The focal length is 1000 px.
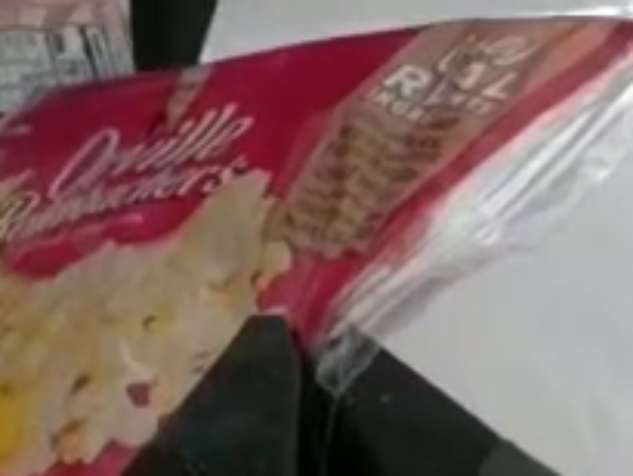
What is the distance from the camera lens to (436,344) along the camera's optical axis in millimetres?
246

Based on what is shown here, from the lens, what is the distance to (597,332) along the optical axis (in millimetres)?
258

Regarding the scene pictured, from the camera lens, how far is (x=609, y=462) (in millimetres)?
226

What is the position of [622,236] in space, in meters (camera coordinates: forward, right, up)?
(0.290, 0.083, 0.001)

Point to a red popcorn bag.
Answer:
(125, 242)

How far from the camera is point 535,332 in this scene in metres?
0.255

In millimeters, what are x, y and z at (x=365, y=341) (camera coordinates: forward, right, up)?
(99, 4, -10)

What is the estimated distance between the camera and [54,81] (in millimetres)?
297

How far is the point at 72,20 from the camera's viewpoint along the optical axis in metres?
0.321

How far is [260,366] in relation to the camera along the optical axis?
90mm

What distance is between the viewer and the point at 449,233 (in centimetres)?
11.7
